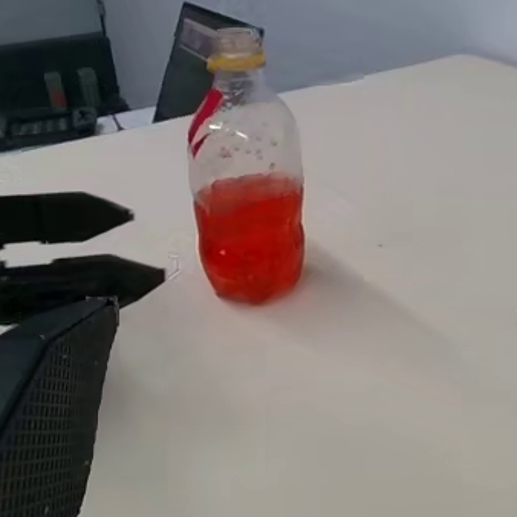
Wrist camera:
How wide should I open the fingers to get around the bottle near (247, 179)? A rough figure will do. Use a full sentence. The physical width of the bottle near (247, 179) comes out to 7 cm.
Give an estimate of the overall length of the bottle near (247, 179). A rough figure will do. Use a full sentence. The length of the bottle near (247, 179) is about 17 cm.
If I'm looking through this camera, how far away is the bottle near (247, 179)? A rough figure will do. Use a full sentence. Seen from the camera, the bottle near (247, 179) lies at a depth of 35 cm.
